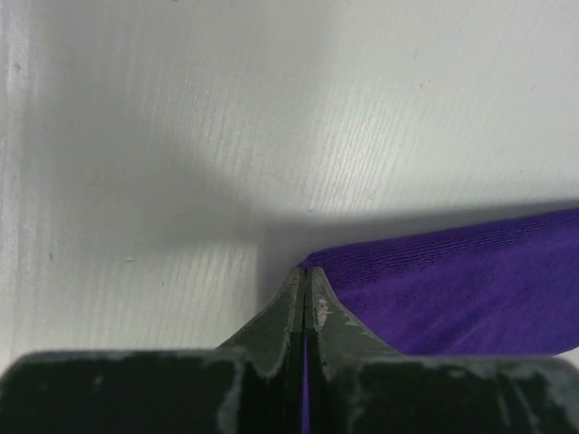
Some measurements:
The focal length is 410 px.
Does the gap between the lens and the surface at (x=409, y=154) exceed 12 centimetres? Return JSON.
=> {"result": true}
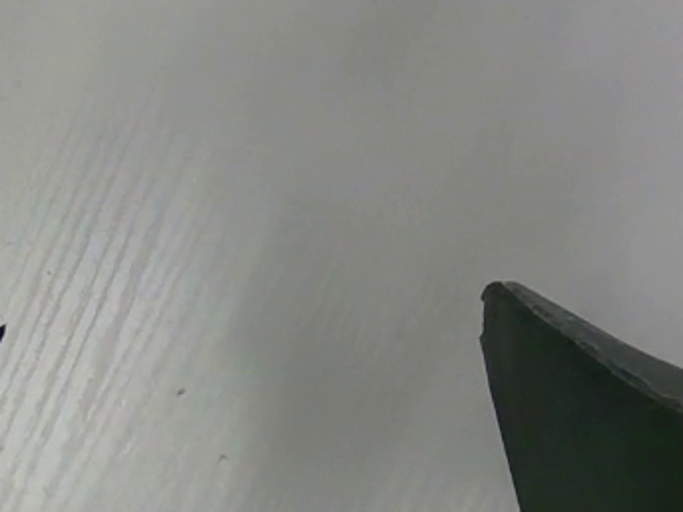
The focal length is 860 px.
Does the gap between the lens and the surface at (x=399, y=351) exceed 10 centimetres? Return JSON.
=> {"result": true}
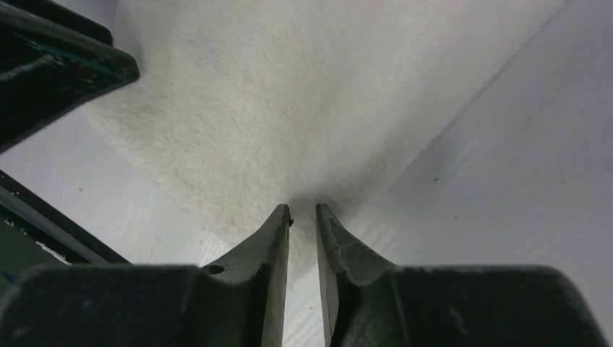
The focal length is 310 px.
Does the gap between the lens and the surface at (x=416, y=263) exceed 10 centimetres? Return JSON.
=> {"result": true}
